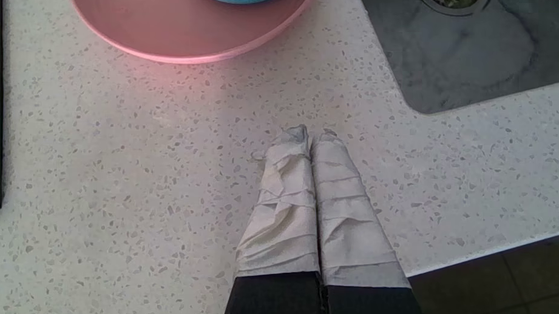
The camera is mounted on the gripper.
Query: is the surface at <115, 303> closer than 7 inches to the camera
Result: no
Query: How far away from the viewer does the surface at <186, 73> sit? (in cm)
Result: From the viewpoint of this photo, the surface at <186, 73> is 30.0 centimeters away.
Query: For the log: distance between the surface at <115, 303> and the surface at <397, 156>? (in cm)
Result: The estimated distance from the surface at <397, 156> to the surface at <115, 303> is 21.1 centimeters.
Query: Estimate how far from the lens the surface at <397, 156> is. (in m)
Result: The distance between the lens and the surface at <397, 156> is 0.274 meters.
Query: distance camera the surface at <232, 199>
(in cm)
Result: The surface at <232, 199> is at a depth of 26.6 centimeters.
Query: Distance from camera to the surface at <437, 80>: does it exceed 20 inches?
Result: no
